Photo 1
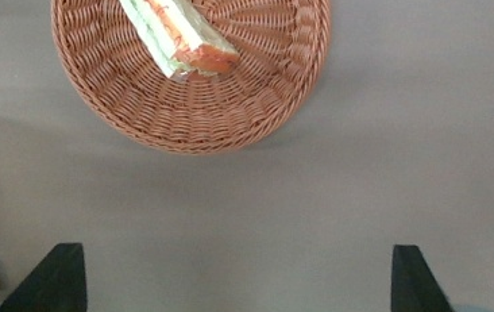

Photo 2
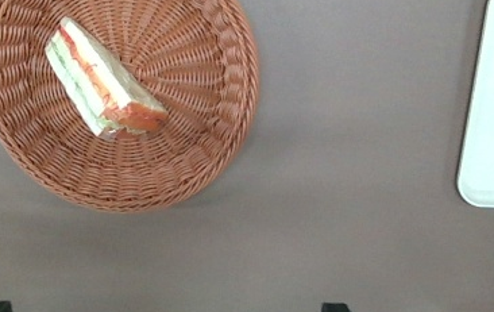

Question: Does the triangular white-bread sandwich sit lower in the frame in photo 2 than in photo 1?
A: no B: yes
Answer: B

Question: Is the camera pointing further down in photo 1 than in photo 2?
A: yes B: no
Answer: A

